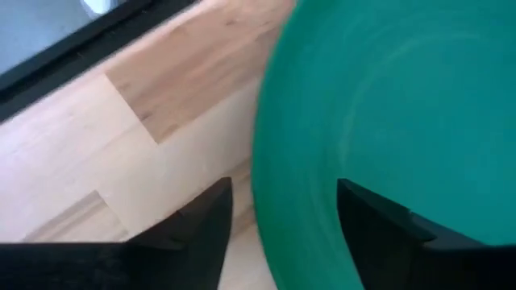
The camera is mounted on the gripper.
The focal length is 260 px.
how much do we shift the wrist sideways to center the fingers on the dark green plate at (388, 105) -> right: 6 cm
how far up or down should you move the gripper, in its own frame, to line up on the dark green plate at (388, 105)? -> up: 3 cm
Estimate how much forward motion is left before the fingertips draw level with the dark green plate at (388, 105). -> approx. 4 cm
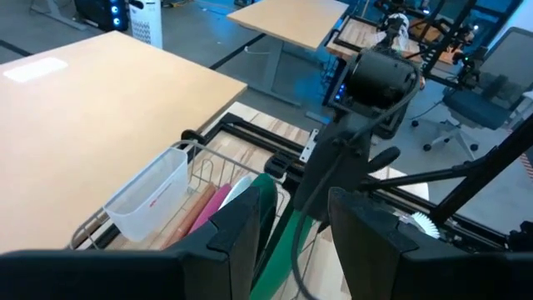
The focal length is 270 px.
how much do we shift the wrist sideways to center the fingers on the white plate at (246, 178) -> left: 5 cm
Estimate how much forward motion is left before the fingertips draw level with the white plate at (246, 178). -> approx. 37 cm
